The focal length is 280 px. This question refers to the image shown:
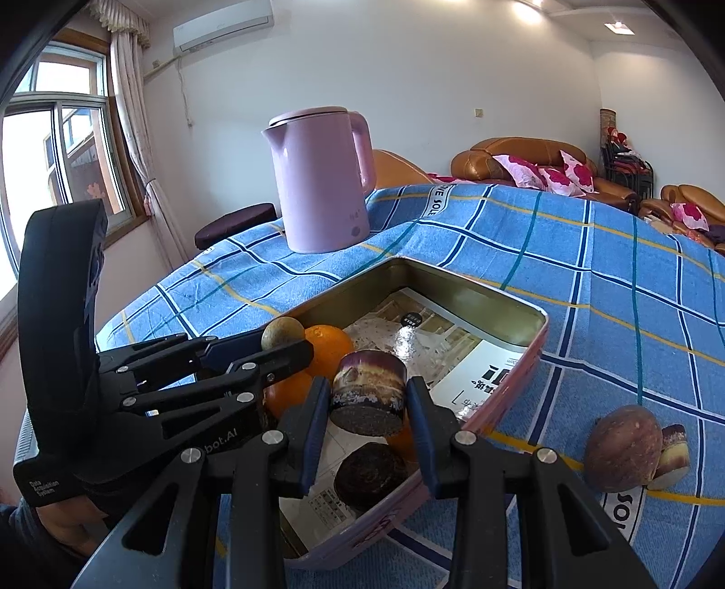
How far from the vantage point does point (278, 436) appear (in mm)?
76

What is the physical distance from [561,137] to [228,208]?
11.967ft

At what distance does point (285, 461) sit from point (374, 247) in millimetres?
317

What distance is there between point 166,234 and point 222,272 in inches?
70.04

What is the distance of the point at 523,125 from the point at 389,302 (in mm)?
3141

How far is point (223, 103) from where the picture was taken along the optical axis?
1461mm

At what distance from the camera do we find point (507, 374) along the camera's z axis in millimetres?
124

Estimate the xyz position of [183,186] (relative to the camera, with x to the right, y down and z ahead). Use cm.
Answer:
(-145.7, -99.9, 170.1)

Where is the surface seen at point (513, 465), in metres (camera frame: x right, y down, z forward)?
(0.044, 0.045, 0.065)

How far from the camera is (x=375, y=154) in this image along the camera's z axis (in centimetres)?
118.6

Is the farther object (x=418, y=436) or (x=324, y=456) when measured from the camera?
(x=324, y=456)

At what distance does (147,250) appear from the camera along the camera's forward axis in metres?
1.514

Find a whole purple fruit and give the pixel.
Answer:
(623, 446)

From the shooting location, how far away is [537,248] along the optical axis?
0.963ft

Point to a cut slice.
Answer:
(675, 453)

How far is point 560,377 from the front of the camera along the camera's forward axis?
0.523 feet

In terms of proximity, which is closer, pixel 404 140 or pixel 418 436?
pixel 418 436

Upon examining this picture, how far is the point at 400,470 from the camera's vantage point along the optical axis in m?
0.114

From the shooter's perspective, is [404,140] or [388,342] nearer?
[388,342]
